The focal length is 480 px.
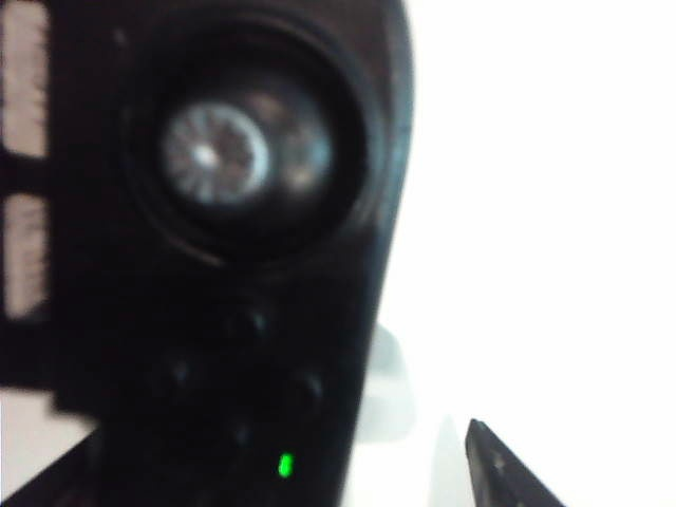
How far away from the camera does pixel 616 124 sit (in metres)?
0.099

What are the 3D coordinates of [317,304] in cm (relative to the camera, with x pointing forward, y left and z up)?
(6.7, 0.4, -0.7)

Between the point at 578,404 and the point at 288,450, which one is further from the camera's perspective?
the point at 578,404

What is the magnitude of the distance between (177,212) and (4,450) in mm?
114

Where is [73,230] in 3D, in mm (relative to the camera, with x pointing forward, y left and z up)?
(68, 38, 3)

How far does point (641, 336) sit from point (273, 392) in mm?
99

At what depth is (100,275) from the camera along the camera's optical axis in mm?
68

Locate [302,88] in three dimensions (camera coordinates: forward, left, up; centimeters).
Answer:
(5.8, 0.5, 2.0)

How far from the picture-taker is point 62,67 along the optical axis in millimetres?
63

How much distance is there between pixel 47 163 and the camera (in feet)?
0.223

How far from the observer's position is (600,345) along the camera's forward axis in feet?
0.398

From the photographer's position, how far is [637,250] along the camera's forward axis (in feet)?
0.364

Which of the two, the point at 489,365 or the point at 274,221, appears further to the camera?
the point at 489,365

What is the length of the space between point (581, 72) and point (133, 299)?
9.1 centimetres

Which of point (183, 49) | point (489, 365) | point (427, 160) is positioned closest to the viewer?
point (183, 49)

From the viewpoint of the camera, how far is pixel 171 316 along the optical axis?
0.067m

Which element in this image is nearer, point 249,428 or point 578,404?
point 249,428

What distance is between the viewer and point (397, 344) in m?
0.119

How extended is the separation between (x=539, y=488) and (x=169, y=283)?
69mm

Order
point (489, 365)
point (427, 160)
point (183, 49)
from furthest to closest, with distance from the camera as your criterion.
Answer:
1. point (489, 365)
2. point (427, 160)
3. point (183, 49)

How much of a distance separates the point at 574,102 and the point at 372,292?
63mm

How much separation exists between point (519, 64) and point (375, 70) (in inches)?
1.94

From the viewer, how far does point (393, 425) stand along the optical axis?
0.130m
